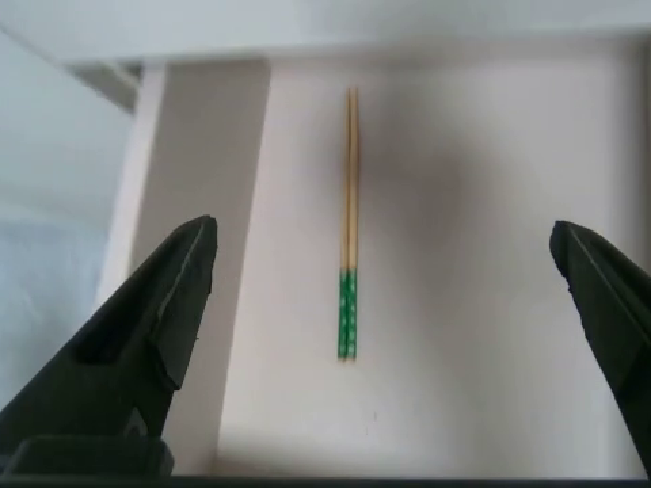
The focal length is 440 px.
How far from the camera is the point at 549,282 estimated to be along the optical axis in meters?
0.311

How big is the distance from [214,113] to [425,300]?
8.19 inches

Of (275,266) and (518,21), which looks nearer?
(518,21)

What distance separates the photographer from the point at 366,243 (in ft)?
1.178

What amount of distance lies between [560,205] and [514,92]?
9.6 centimetres

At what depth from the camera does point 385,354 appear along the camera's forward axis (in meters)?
0.343

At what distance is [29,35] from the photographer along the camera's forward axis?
0.237 m

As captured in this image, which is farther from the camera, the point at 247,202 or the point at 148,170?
the point at 247,202

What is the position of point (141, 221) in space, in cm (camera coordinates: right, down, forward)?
(-10.6, -1.3, 26.6)

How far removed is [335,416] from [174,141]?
234mm

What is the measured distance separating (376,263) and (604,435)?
0.199 meters

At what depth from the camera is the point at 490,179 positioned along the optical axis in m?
0.337

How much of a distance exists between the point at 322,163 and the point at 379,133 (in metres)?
0.054

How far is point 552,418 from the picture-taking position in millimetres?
299

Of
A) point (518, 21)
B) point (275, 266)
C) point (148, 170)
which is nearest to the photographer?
point (518, 21)

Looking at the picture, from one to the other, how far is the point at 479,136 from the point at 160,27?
23.8 cm

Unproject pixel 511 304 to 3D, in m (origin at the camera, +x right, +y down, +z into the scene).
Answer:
(0.137, 0.044, 0.318)

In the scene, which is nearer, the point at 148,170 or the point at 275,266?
the point at 148,170

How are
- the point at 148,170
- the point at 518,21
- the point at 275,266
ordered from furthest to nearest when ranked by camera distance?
the point at 275,266 > the point at 148,170 > the point at 518,21

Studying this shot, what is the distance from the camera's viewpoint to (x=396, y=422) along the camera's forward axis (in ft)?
1.096

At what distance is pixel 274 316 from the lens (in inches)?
14.71

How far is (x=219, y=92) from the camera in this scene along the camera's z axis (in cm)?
32.6

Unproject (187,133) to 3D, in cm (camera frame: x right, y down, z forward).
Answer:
(-9.0, -7.3, 29.8)
